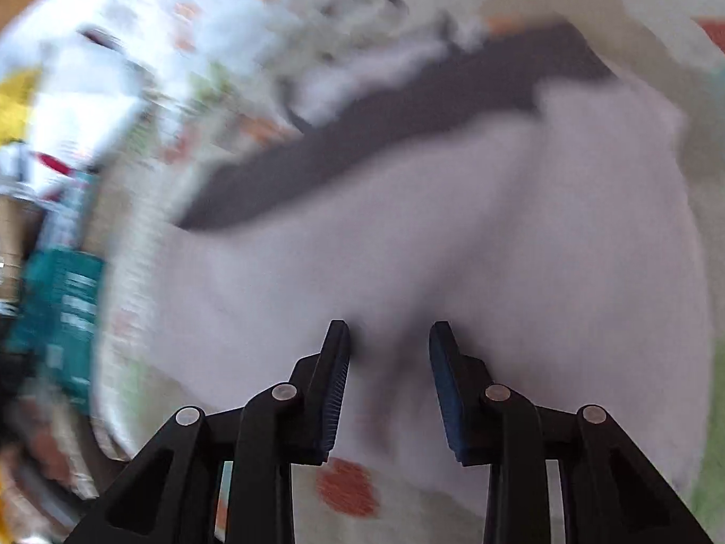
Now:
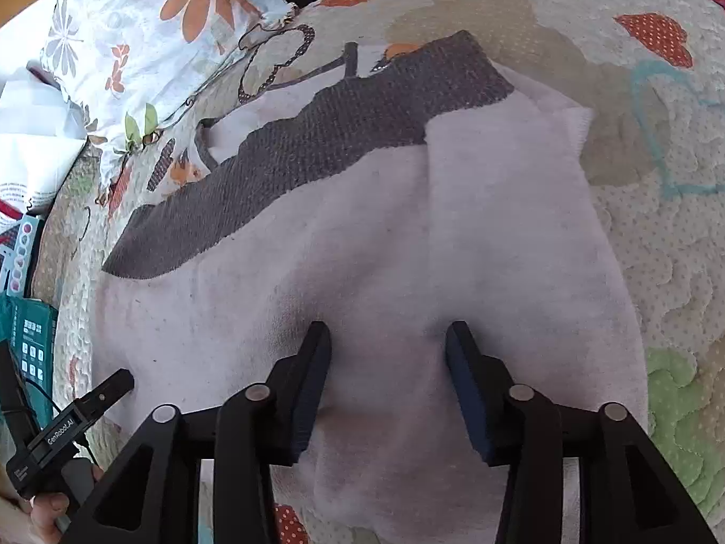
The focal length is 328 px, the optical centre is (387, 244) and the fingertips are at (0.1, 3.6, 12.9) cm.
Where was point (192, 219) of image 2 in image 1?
[285, 176]
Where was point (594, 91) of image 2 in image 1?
[680, 90]
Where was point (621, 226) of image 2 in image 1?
[700, 221]
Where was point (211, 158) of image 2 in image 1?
[299, 118]
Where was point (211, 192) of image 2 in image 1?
[304, 151]
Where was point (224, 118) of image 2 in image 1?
[309, 80]
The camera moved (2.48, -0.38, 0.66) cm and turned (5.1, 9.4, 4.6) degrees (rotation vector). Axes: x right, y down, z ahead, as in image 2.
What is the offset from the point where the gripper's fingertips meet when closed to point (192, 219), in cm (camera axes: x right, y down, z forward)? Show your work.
Same point in image 1: (285, 176)
Lens distortion: too large to triangulate
Depth by eye ≈ 20.0 cm
Right of the camera ≈ -13.7 cm
Down from the camera ≈ -1.8 cm
From the fingertips = (right, down, depth) − fingertips = (-13.7, -1.8, 20.0) − (0.1, 3.6, 12.9) = (-13.8, -5.4, 7.1) cm
Is that point where the fingertips would close? no
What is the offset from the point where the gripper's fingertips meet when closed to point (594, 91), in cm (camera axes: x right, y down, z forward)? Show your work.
Same point in image 1: (680, 90)
Lens distortion: too large to triangulate
Depth by eye ≈ 14.0 cm
Right of the camera ≈ 11.4 cm
Down from the camera ≈ -8.5 cm
From the fingertips = (right, down, depth) − fingertips = (11.4, -8.5, 14.0) − (0.1, 3.6, 12.9) = (11.3, -12.1, 1.1) cm
Is that point where the fingertips would close? no
